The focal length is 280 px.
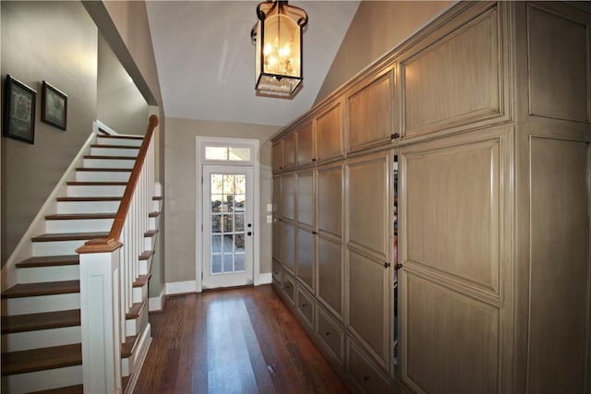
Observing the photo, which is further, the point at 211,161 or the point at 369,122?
the point at 211,161

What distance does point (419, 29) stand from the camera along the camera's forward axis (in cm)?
147

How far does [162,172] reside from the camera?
371 centimetres

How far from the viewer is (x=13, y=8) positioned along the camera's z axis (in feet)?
7.01

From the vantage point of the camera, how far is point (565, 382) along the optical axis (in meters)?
1.24

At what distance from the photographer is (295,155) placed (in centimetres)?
338

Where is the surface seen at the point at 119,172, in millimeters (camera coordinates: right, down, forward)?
(-2100, -298, 3342)

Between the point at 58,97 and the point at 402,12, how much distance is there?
334cm

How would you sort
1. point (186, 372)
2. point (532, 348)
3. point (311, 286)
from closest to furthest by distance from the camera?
point (532, 348) → point (186, 372) → point (311, 286)

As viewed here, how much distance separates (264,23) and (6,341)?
267 centimetres

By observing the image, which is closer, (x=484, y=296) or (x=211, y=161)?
(x=484, y=296)

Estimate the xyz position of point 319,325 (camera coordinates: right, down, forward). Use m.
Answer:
(0.24, 1.25, 2.72)

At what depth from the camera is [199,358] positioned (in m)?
2.58

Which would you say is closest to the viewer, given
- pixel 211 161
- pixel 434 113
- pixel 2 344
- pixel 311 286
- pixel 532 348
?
pixel 532 348

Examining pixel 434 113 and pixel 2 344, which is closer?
pixel 434 113

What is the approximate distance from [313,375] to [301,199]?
170 centimetres

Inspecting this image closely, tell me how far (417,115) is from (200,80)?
3.03 meters

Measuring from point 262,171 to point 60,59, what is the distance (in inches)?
106

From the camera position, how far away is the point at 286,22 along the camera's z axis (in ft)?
5.49

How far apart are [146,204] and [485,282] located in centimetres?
271

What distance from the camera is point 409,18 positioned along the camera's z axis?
7.96 ft

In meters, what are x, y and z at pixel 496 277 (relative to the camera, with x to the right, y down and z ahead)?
(0.82, 0.33, 1.15)

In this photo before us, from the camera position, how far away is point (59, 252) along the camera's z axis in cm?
246
